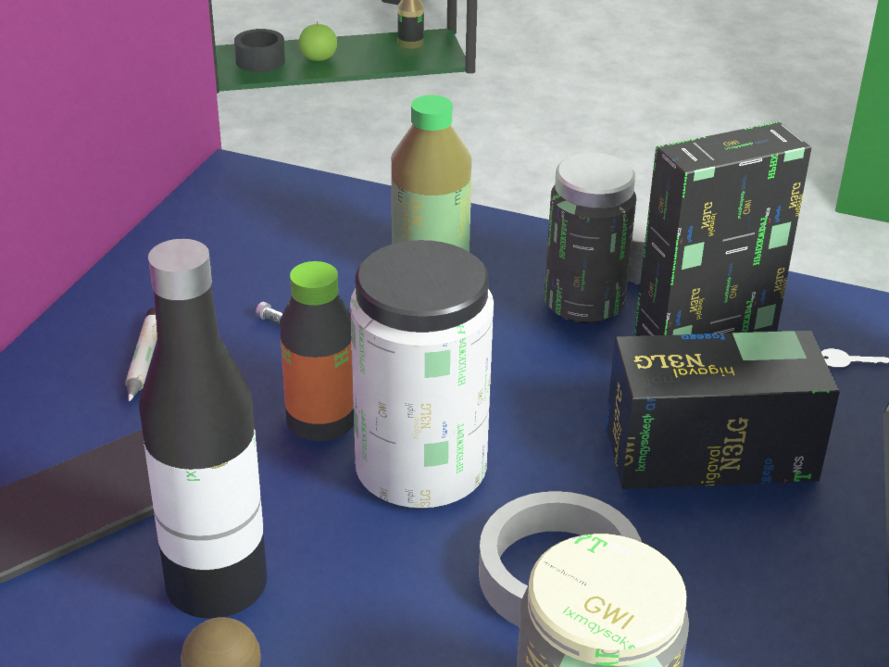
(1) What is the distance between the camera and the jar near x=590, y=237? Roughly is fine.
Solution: Approx. 1.01 meters
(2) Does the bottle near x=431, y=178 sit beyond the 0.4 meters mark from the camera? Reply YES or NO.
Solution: YES
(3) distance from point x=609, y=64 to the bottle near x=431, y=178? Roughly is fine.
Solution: Approx. 2.00 meters
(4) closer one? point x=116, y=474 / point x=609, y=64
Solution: Point x=116, y=474
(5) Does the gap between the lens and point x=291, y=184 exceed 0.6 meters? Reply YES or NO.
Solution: YES
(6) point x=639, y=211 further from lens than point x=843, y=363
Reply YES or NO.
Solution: YES
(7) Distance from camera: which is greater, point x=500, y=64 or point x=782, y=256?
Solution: Point x=500, y=64
